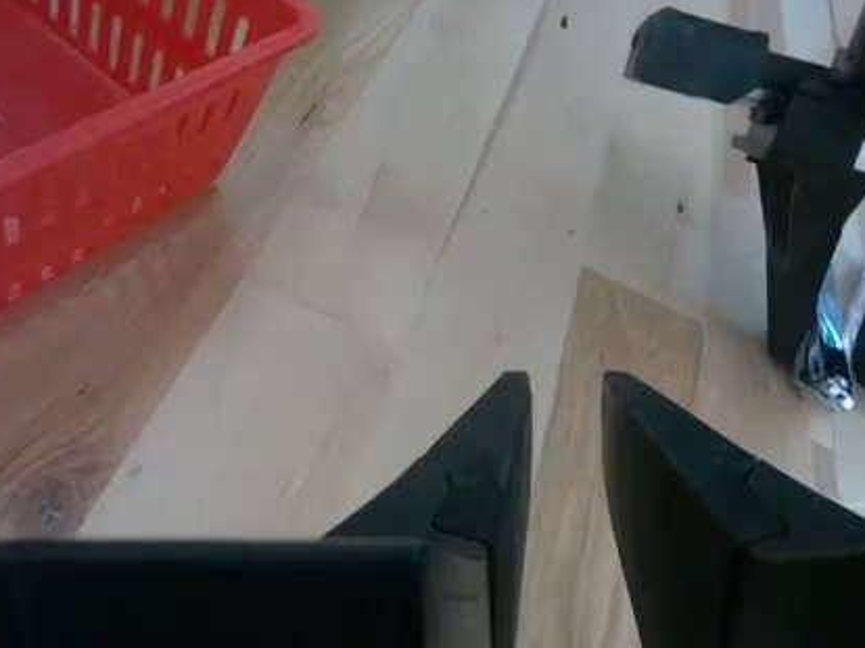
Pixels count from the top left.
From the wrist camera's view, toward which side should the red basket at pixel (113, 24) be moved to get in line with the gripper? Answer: right
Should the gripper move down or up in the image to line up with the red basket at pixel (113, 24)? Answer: up
